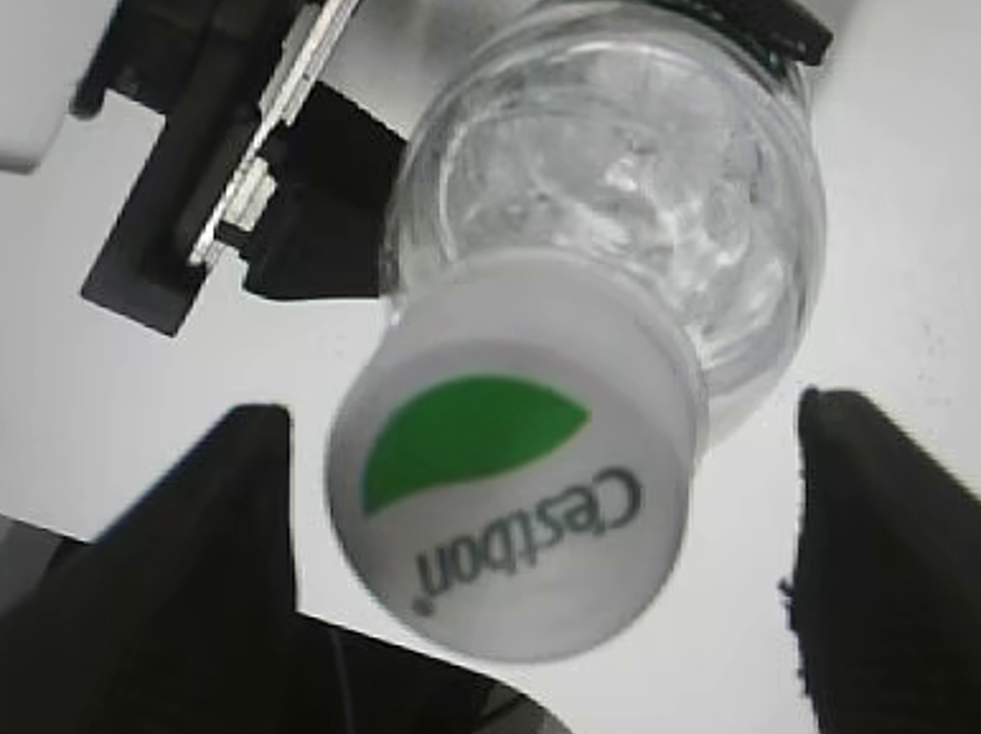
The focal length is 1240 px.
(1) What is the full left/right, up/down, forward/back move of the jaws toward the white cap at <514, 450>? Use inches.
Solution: left by 0.1, up by 0.7 and back by 0.8
